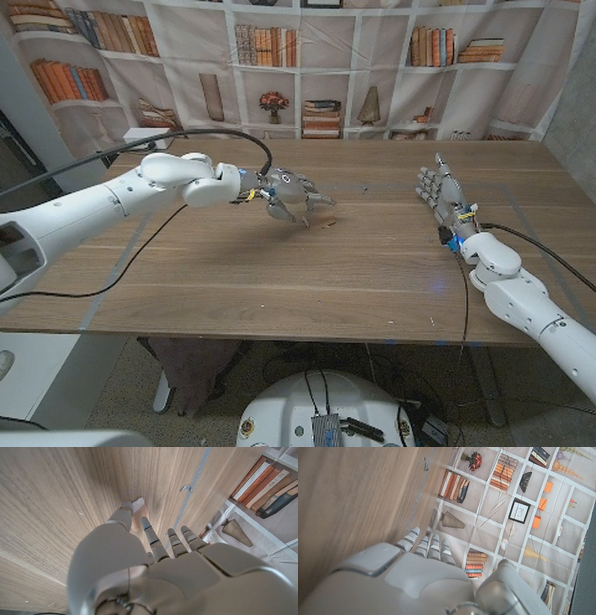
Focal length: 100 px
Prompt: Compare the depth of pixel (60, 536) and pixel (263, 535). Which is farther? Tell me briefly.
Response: Of the two, pixel (60, 536) and pixel (263, 535), the farther is pixel (263, 535).

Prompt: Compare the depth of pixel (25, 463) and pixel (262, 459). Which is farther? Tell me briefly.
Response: Of the two, pixel (25, 463) and pixel (262, 459), the farther is pixel (262, 459).

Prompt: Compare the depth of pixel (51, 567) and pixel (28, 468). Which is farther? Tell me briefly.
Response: Of the two, pixel (51, 567) and pixel (28, 468), the farther is pixel (51, 567).

